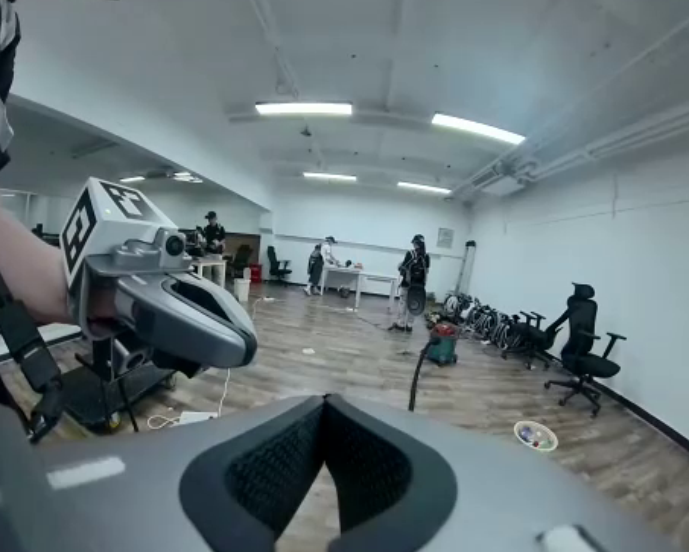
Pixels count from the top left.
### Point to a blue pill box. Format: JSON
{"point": null}

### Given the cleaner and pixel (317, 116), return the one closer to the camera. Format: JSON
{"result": "cleaner"}

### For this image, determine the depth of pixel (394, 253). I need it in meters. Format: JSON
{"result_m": 6.29}

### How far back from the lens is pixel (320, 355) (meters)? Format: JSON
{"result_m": 2.33}

